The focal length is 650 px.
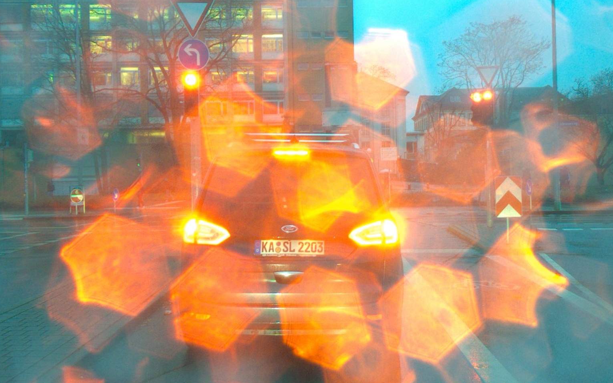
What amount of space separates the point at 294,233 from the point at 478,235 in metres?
8.46

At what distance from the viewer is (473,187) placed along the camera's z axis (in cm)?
1245

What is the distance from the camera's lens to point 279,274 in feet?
15.4

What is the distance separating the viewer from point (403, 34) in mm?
15623

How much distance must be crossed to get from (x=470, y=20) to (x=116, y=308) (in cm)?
1139

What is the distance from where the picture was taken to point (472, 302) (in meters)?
12.3

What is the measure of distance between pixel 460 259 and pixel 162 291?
659 cm

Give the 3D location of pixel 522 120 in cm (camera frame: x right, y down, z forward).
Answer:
(515, -162, 1512)

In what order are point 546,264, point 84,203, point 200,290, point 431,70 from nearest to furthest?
1. point 200,290
2. point 546,264
3. point 431,70
4. point 84,203

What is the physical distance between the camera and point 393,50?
51.0 feet

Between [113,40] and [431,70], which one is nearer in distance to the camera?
[113,40]

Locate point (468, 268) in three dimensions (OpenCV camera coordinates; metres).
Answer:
(3.13, 1.41, 12.42)

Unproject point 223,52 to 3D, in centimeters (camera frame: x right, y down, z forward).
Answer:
(-162, -259, 1263)

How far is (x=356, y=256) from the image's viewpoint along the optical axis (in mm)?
4681

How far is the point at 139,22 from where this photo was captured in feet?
40.3

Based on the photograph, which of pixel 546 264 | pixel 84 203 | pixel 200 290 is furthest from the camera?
pixel 84 203

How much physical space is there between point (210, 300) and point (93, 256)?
26044mm

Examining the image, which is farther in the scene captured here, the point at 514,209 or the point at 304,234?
the point at 514,209

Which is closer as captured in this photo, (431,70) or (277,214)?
(277,214)

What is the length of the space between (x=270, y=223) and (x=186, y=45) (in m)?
8.56

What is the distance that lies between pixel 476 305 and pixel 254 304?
8.48 meters

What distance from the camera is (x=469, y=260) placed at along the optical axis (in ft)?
40.5

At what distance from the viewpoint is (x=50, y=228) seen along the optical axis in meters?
28.6
